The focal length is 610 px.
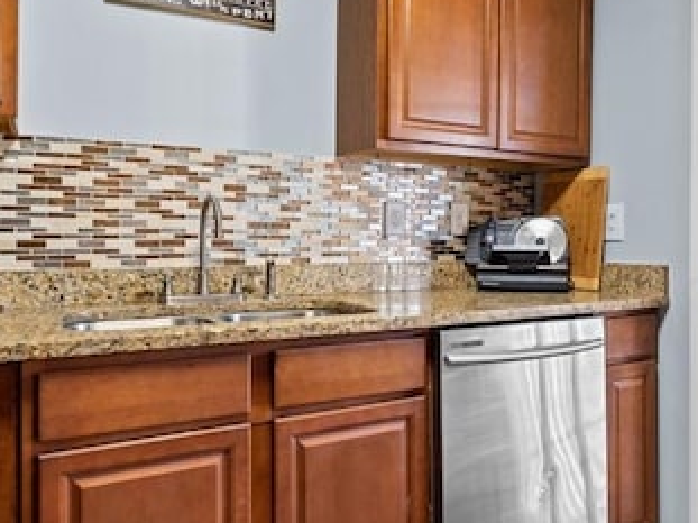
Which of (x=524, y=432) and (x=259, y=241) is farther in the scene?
(x=259, y=241)

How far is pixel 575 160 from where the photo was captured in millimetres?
2255

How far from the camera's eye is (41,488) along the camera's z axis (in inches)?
47.0

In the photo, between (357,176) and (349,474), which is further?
(357,176)

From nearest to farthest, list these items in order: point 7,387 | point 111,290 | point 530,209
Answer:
point 7,387 → point 111,290 → point 530,209

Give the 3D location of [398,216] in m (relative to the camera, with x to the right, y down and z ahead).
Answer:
(0.19, -0.17, 2.24)

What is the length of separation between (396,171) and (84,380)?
1.36 metres

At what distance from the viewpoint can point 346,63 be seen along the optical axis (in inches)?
80.8

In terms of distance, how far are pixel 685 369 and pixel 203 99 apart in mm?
1752

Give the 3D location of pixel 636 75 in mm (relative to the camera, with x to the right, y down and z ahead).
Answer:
(1018, -659, 2084)

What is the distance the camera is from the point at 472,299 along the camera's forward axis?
75.1 inches

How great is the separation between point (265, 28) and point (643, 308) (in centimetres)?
153

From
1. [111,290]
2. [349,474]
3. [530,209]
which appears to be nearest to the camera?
[349,474]

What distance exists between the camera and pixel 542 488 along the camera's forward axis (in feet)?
5.58

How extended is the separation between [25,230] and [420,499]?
1.27 m

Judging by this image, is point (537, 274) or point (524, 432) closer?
point (524, 432)

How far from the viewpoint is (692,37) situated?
1.87 metres

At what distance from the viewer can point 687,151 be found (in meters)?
1.91

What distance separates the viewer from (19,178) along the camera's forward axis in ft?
5.59

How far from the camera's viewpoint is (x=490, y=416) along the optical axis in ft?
5.29

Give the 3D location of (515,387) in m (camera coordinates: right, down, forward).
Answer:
(0.45, 0.33, 1.65)

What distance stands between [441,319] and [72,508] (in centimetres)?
88

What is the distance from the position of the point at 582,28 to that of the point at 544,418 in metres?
1.45
